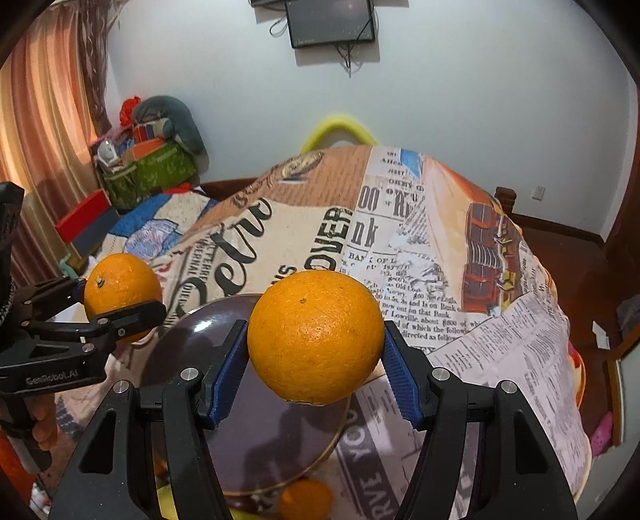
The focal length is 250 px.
Input: Which is the more distant of the cloth at pixel (400, 248) and the plate at pixel (192, 332)? Reply in plain English.
Output: Between the cloth at pixel (400, 248) and the plate at pixel (192, 332), the greater distance from the camera belongs to the cloth.
Input: Which is the more distant of the point at (319, 328) and the big orange at pixel (120, 282)? Reply in plain English.
Output: Between the point at (319, 328) and the big orange at pixel (120, 282), the greater distance from the camera belongs to the big orange at pixel (120, 282).
Input: Which is the more distant of the point at (270, 396) and the point at (187, 193)? Reply in plain English.
Output: Between the point at (270, 396) and the point at (187, 193), the greater distance from the camera belongs to the point at (187, 193).
Input: Which is the more distant of the point at (268, 411) and the point at (227, 80)? Reply in plain English.
Output: Between the point at (268, 411) and the point at (227, 80), the greater distance from the camera belongs to the point at (227, 80).
Input: Which is the more distant of the point at (235, 125) and the point at (279, 439)? Reply in plain English.
Output: Between the point at (235, 125) and the point at (279, 439), the greater distance from the camera belongs to the point at (235, 125).
